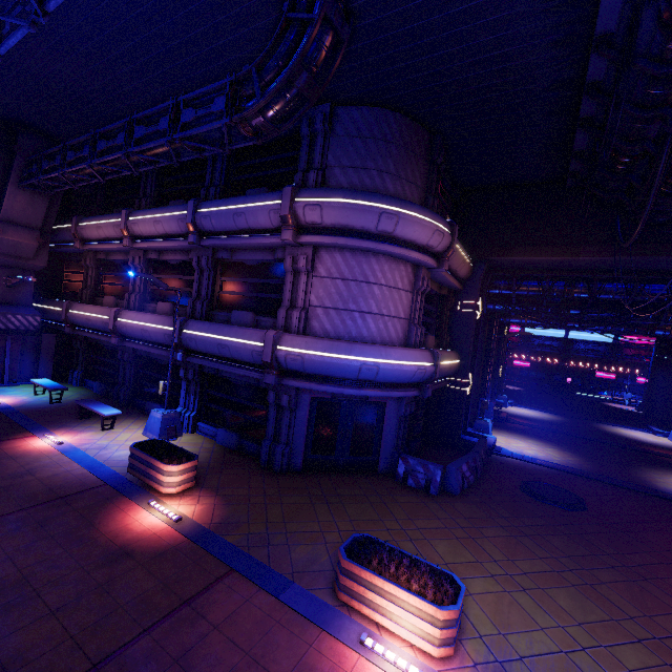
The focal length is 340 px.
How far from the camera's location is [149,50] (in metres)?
10.2

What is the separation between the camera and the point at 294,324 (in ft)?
36.8

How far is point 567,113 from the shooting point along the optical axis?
1062 cm

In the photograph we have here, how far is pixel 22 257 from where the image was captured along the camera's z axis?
17.9 metres

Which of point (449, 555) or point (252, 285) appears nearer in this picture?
point (449, 555)

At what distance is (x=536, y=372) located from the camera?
5825 cm

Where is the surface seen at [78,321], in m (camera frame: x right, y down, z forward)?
(-13.68, -0.75, 17.83)

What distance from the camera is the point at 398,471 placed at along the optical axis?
11.8 meters

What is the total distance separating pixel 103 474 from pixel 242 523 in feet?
15.5

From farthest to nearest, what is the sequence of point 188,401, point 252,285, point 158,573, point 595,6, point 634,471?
1. point 634,471
2. point 188,401
3. point 252,285
4. point 595,6
5. point 158,573

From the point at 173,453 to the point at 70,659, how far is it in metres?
5.27

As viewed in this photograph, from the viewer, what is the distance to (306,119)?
11383mm

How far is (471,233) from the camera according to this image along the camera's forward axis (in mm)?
16281

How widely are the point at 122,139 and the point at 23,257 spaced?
38.3 ft

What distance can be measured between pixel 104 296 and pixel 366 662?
1969 centimetres

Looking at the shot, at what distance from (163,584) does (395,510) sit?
20.0 ft

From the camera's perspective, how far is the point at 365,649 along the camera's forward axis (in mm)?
5355

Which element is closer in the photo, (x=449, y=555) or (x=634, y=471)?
(x=449, y=555)

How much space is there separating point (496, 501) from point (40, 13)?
1629 cm

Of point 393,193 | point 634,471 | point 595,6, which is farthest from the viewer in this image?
point 634,471

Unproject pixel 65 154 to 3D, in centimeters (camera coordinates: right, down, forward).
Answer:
(-1103, -739, 1371)

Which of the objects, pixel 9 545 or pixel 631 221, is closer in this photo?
pixel 9 545

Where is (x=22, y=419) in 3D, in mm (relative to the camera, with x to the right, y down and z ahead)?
(-12221, 3255, 13102)
